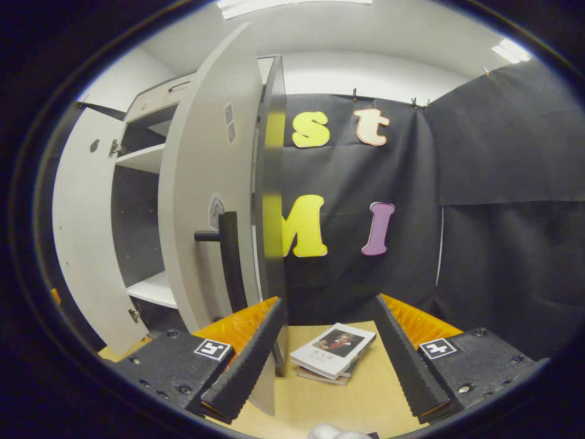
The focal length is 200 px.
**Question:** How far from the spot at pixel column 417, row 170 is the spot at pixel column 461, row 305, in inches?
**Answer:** Straight line: 33 in.

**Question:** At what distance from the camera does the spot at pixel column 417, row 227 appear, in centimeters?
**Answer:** Roughly 82 cm from the viewpoint.

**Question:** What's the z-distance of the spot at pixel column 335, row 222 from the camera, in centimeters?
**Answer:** Roughly 88 cm from the viewpoint.

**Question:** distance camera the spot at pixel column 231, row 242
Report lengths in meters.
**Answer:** The depth is 0.15 m.

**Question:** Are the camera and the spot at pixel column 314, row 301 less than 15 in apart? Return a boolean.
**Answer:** False

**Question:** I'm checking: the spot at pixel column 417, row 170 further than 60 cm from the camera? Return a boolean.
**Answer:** True

